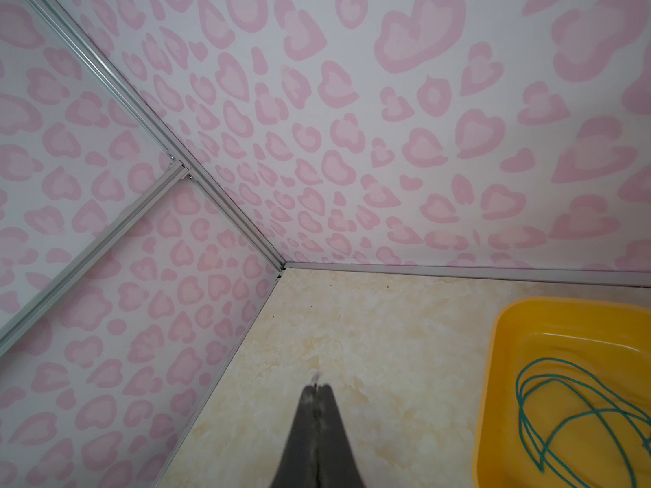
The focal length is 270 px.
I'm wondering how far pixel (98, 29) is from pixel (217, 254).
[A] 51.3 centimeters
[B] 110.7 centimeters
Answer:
A
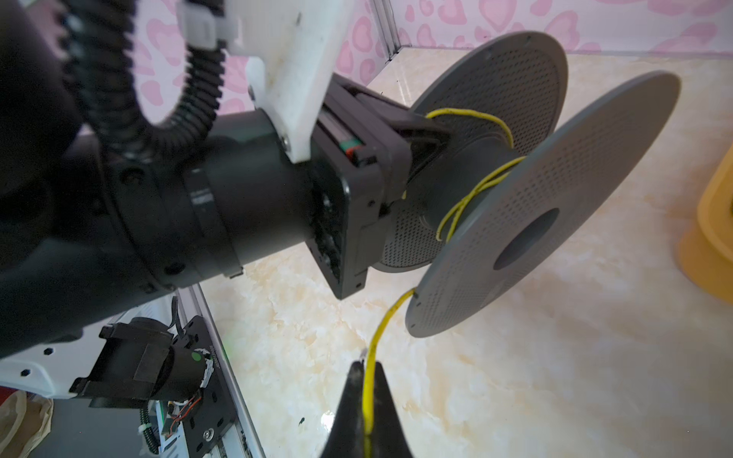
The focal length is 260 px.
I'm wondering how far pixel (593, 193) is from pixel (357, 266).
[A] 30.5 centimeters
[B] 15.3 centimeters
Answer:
B
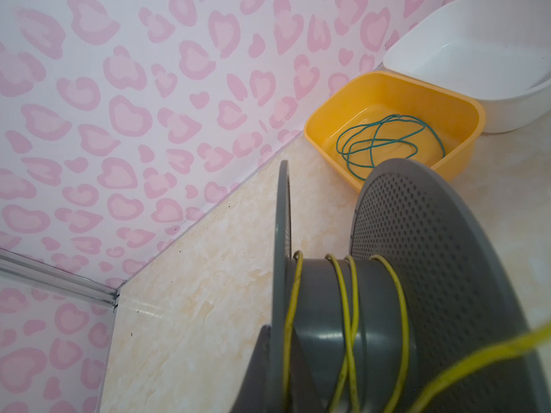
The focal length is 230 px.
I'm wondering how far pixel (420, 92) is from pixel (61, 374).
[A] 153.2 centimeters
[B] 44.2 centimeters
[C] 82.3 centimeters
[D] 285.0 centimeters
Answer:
C
